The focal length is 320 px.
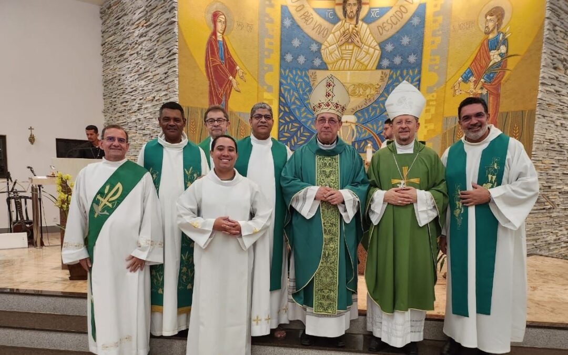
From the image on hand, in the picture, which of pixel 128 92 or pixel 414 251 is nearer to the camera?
pixel 414 251

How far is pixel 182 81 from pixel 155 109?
1.23 m

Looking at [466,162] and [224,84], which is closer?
[466,162]

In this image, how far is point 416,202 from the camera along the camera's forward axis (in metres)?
2.51

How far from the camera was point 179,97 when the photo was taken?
720 centimetres

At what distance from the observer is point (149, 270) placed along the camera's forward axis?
2.70 meters

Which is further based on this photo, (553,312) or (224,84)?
(224,84)

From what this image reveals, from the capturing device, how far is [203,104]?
7441 mm

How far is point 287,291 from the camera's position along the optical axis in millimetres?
2996

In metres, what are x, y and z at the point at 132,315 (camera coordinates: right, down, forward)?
(-1.21, 1.11, 2.54)

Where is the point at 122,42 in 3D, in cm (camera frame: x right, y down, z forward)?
(-442, -371, 870)

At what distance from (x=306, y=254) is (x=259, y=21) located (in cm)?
685

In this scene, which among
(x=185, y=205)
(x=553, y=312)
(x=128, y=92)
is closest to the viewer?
(x=185, y=205)

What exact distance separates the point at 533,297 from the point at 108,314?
185 inches

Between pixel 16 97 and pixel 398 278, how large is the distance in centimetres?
989

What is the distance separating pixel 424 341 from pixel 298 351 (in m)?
1.22

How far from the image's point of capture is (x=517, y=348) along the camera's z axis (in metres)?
2.97

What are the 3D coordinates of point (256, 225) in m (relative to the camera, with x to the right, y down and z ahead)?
(-0.22, 0.38, 2.50)

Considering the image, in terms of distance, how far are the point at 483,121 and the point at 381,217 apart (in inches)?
44.1

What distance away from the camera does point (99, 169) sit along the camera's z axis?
259 centimetres

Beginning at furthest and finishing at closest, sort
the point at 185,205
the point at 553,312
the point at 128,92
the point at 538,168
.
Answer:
the point at 128,92
the point at 538,168
the point at 553,312
the point at 185,205

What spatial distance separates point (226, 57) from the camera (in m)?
7.59

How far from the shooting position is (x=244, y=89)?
7.80 m
